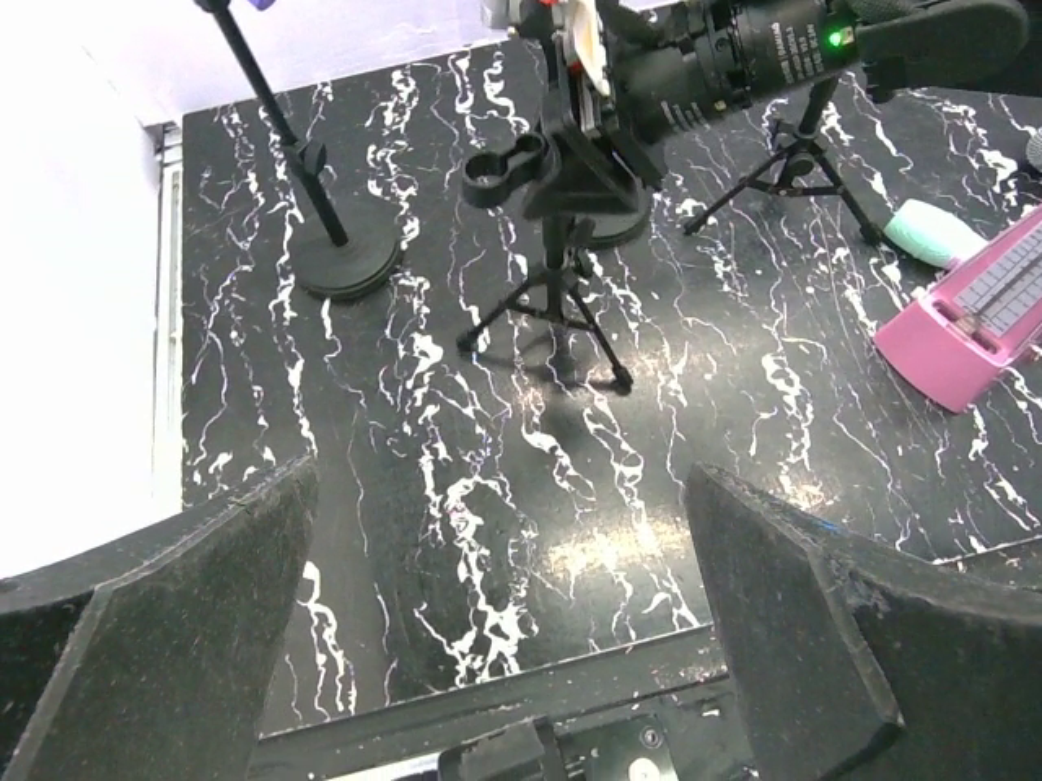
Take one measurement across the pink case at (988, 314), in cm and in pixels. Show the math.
Real size ≈ 8.2 cm
Opposite edges: (953, 270), (1024, 357)
Size in the image = √((1024 − 953)² + (357 − 270)²) = 112 px
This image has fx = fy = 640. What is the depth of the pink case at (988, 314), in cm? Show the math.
Distance = focal length × real size ÷ size in the image = 640 × 8.2 ÷ 112 = 46.9 cm
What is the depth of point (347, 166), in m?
0.712
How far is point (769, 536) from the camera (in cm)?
10.2
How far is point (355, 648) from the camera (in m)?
0.488
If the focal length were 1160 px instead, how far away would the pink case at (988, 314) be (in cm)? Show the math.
Distance = focal length × real size ÷ size in the image = 1160 × 8.2 ÷ 112 = 84.9 cm
